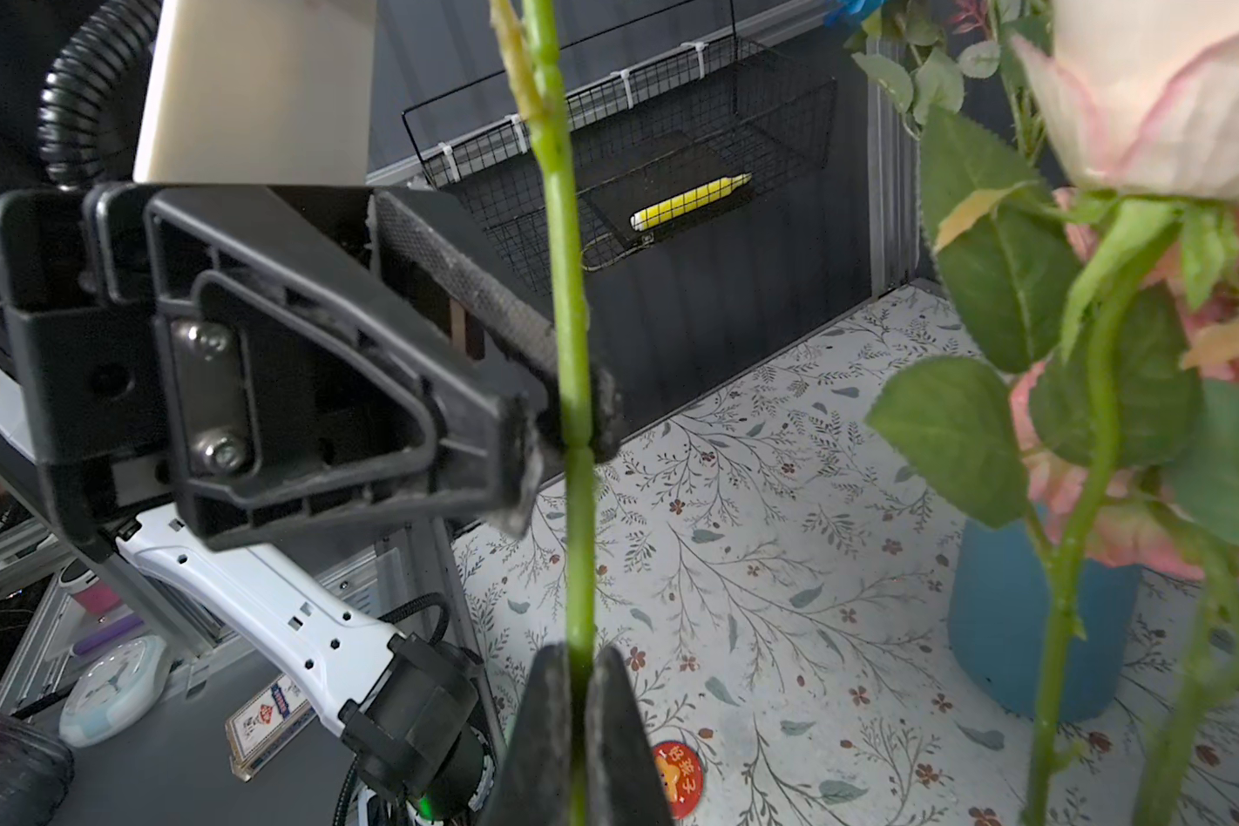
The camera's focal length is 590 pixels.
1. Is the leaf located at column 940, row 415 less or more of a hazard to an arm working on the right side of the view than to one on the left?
more
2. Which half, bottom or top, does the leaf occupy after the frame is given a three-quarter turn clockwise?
top
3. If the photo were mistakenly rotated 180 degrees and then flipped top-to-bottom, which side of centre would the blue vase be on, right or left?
left
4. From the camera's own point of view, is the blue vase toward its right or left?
right
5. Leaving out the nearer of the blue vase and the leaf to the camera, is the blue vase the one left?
yes
